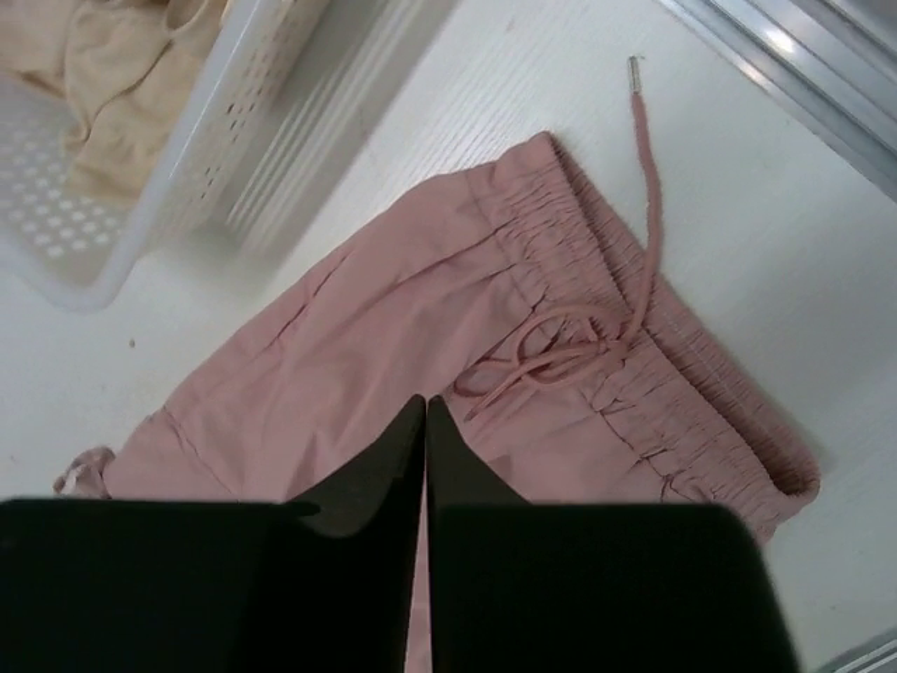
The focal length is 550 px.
1. Quick check: is the fabric at (446, 293) within 6.6 centimetres of the fingertips on the gripper, as the crow flies? True or false?
false
2. Relative to the drawstring at (558, 368), where is the fabric at (446, 293) along the camera's left/right, up/down and forward/back axes?
left 6.0 centimetres, up 4.0 centimetres and forward 0.6 centimetres
